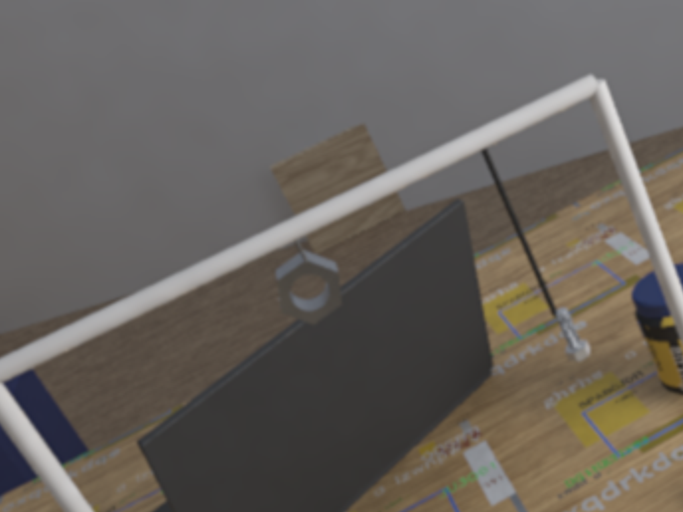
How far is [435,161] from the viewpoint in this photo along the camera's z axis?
1.737 ft

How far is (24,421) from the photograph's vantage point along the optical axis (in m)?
0.550

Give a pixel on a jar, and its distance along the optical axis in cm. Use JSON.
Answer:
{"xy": [668, 336], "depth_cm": 79.1}

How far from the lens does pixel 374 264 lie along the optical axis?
836 mm

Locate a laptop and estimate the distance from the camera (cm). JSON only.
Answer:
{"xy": [314, 419], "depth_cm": 84.7}

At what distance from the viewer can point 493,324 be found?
1.101m
